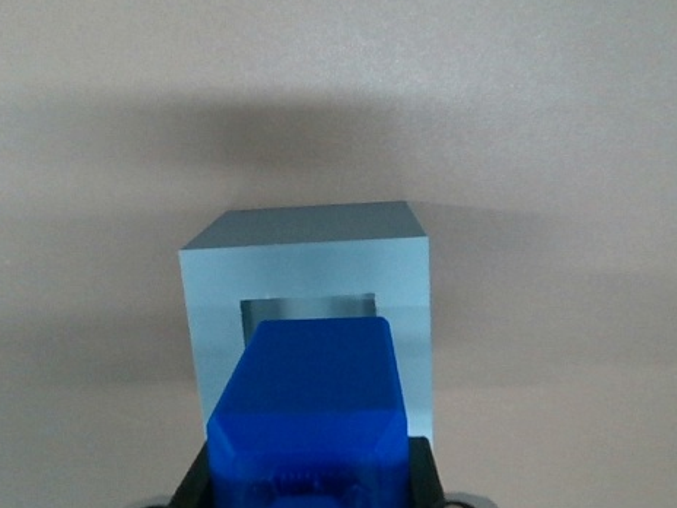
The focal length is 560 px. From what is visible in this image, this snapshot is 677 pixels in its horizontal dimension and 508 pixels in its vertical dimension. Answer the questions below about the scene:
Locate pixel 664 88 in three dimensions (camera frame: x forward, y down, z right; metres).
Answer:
(0.263, -0.080, 0.156)

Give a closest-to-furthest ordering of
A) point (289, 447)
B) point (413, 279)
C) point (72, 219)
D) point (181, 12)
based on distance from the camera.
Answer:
point (289, 447), point (413, 279), point (181, 12), point (72, 219)

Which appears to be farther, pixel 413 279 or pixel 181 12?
pixel 181 12

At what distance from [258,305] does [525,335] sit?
5.98 inches

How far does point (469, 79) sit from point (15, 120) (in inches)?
8.53

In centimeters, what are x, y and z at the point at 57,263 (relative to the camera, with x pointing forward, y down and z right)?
(28.7, 0.5, -14.2)

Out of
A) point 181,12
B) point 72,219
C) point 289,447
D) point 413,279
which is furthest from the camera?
point 72,219

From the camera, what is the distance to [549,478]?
0.312m

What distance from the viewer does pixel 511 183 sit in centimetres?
27.4

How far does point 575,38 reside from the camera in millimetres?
259

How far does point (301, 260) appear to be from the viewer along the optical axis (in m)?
0.202

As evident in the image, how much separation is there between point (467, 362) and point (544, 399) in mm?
49

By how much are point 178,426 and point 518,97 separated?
0.245 meters

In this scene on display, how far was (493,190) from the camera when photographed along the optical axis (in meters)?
0.275

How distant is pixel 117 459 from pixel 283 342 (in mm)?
194

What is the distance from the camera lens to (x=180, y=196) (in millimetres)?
278

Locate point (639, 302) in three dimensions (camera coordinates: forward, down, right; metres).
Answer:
(0.287, 0.026, 0.158)

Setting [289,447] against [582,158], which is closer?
[289,447]

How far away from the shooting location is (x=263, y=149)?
0.894 ft

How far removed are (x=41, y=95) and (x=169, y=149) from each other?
0.064 metres

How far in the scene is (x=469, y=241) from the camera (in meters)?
0.281

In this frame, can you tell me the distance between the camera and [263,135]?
0.888 feet

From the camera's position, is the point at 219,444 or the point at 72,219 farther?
the point at 72,219
